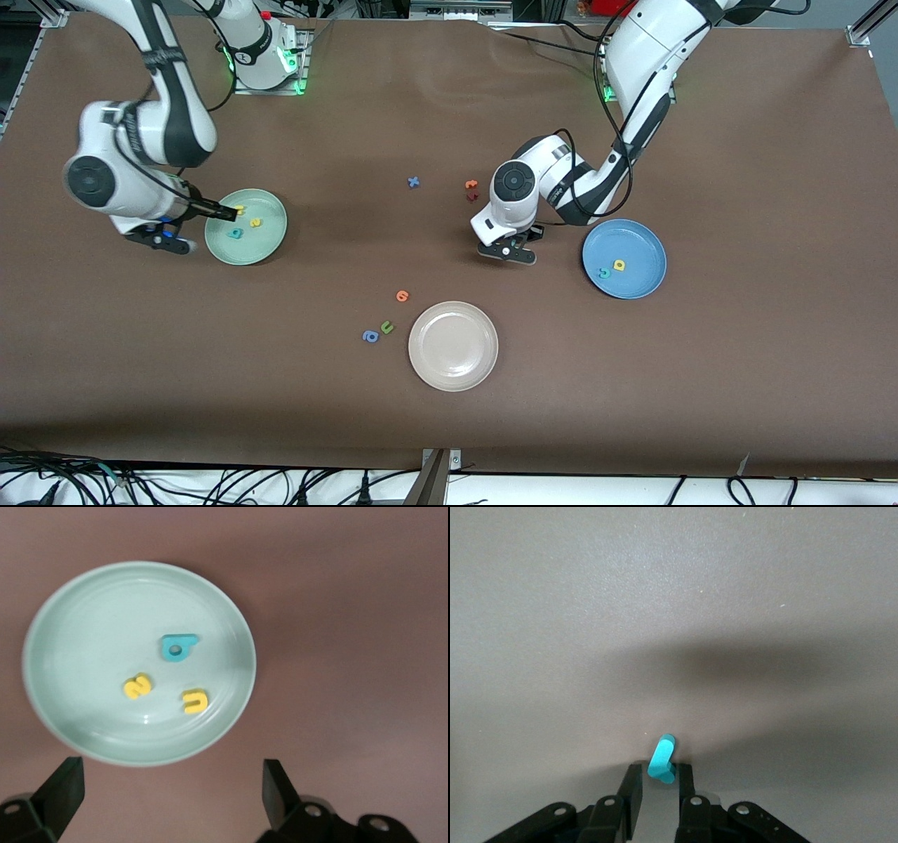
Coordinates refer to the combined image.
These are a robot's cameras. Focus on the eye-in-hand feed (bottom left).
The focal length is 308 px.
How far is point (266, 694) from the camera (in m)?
0.321
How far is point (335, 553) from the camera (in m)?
0.269
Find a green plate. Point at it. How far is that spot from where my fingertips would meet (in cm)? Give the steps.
Where the fingertips would meet: at (176, 765), depth: about 16.4 cm
Green plate: at (59, 629), depth: about 25.9 cm
Forward = object depth - fingertip depth = 25.9 - 16.4 = 9.5 cm
Right of the fingertips: about -10.5 cm
Down from the fingertips: about -8.1 cm
Straight-line distance = sqrt(forward^2 + right^2 + down^2) = sqrt(9.5^2 + (-10.5)^2 + (-8.1)^2) = 16.3 cm
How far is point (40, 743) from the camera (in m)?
0.312
